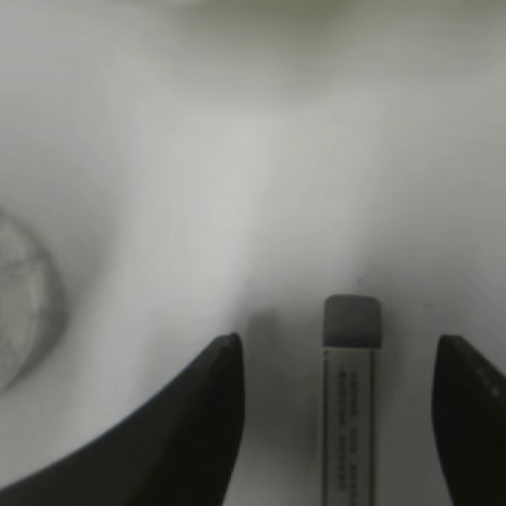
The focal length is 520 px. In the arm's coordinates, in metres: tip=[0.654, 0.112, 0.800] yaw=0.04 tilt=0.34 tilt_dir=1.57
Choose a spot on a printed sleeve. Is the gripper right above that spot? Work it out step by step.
Printed sleeve: pixel (351, 407)
Where the gripper would land: (335, 374)
Gap right in the image ≈ 0.004 m
Gap up in the image ≈ -0.008 m
Image right, in the arm's axes = (cos(yaw), sin(yaw)) = (cos(0.04), sin(0.04)) = (0.999, 0.040)
Image up, in the arm's axes = (-sin(yaw), cos(yaw)) = (-0.040, 0.999)
Move = gap right × image right + gap up × image up = 0.004 × (0.999, 0.040) + (-0.008) × (-0.040, 0.999) = (0.004, -0.008) m
Goal = tip + move = (0.654, 0.112) + (0.004, -0.008) = (0.658, 0.104) m
Distance to move = √(0.004² + (-0.008)²) = 0.009 m
Lined up (within 0.02 m)? 0.009 < 0.02, so yes
